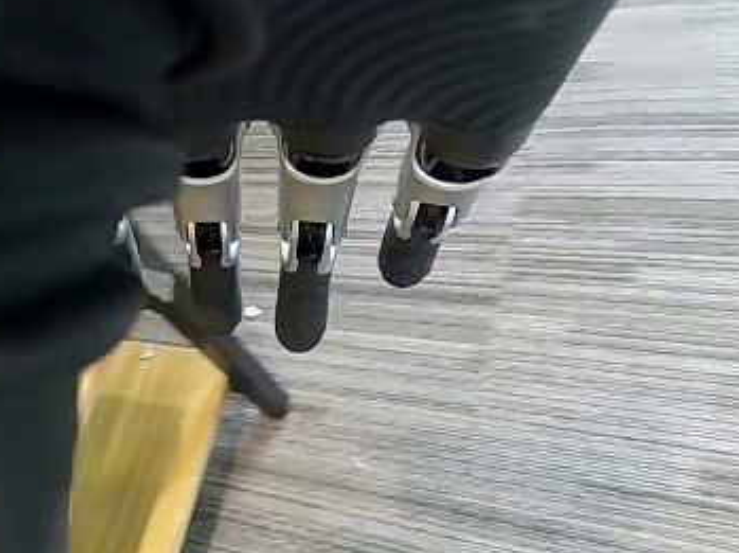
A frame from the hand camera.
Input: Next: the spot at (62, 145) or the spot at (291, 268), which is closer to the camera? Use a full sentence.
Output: The nearer to the camera, of the spot at (62, 145) and the spot at (291, 268), is the spot at (62, 145).
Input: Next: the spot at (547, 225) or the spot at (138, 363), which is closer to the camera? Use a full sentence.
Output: The nearer to the camera, of the spot at (547, 225) and the spot at (138, 363), is the spot at (138, 363).
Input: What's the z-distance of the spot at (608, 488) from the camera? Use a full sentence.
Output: The picture puts the spot at (608, 488) at a depth of 53.2 cm.
